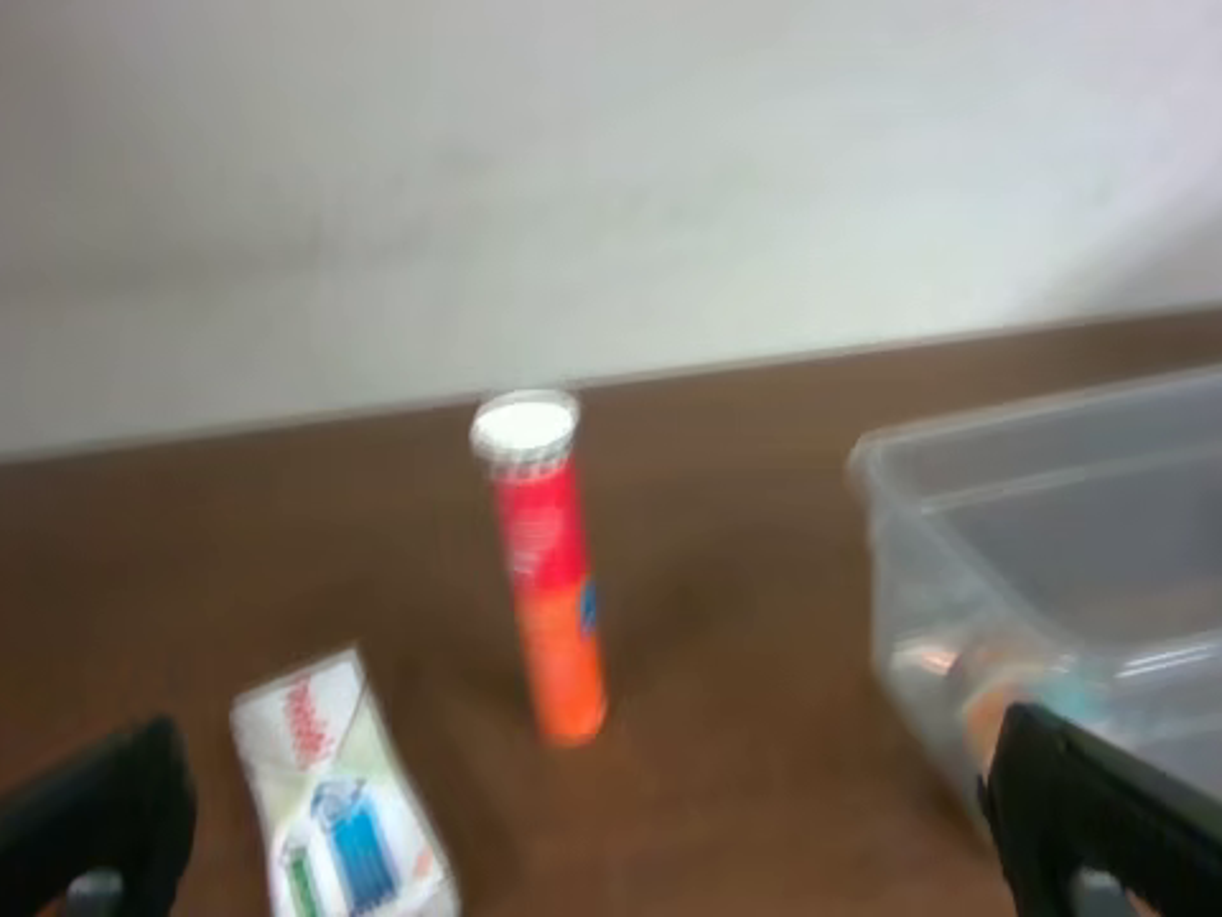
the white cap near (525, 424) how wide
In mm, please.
34 mm
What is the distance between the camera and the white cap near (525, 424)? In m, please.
0.271 m
